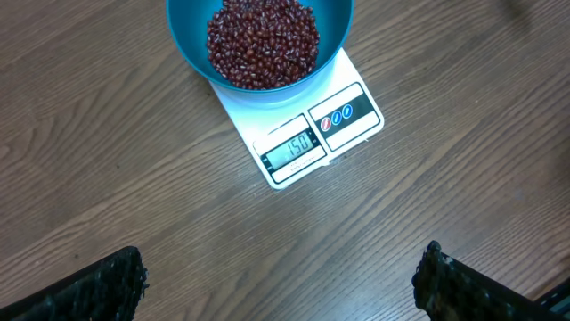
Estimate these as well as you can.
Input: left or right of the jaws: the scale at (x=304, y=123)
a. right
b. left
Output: a.
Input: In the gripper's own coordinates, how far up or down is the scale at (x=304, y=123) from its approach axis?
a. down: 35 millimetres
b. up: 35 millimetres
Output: a.
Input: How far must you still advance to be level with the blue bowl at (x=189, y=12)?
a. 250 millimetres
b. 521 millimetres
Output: a.
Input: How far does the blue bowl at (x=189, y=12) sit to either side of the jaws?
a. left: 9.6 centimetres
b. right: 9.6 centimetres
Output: a.
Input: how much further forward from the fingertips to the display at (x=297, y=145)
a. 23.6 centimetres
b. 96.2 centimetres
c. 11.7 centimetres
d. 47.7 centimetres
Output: a.
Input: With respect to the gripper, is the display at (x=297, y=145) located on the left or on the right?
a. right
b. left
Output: a.
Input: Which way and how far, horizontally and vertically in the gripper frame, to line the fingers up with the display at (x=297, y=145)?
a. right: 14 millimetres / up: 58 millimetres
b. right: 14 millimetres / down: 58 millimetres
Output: b.
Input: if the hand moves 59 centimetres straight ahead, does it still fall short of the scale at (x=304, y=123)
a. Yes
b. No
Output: b.
